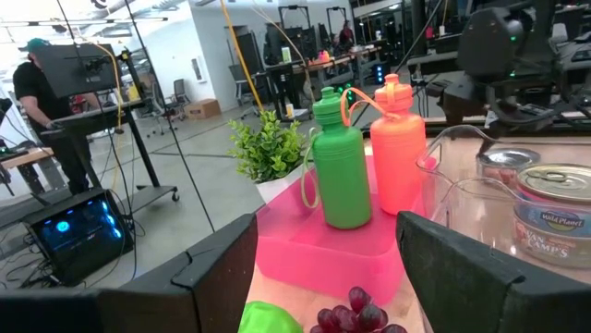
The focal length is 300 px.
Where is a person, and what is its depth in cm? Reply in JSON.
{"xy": [37, 102], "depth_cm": 246.6}
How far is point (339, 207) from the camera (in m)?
0.41
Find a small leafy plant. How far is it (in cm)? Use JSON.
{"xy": [268, 148], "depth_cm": 45.1}
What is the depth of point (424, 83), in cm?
112.9
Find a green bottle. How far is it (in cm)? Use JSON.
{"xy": [340, 157], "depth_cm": 38.3}
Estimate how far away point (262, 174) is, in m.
0.46
